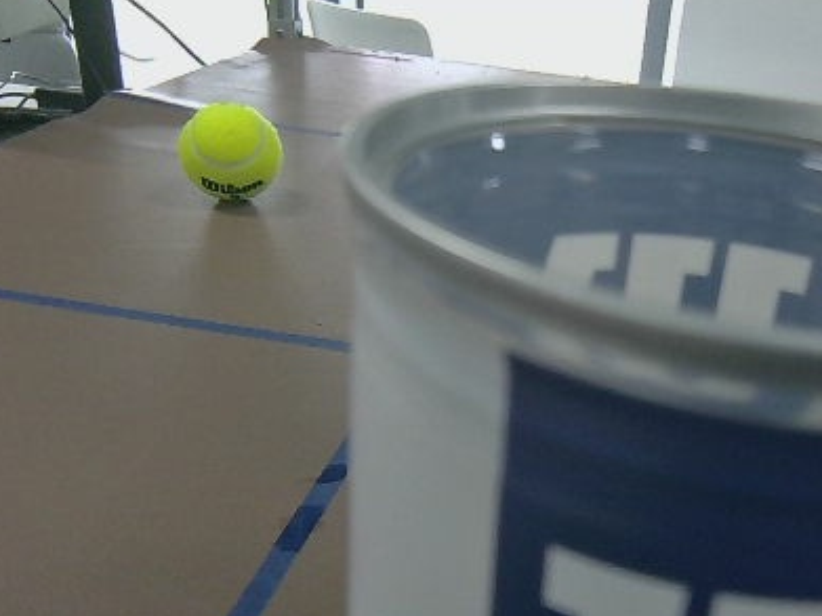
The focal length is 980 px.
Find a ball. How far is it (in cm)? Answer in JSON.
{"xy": [232, 154], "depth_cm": 66.2}
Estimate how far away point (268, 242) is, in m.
0.63
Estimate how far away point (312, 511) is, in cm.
38.8
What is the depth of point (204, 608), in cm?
33.5
